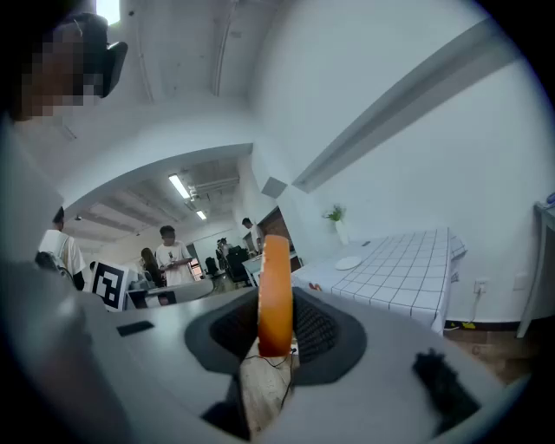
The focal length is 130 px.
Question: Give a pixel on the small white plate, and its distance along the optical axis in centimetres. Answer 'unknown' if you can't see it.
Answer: (349, 263), 65 cm

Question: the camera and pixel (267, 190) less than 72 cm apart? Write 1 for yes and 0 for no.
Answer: 0

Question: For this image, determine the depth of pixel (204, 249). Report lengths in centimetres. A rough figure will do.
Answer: 510 cm

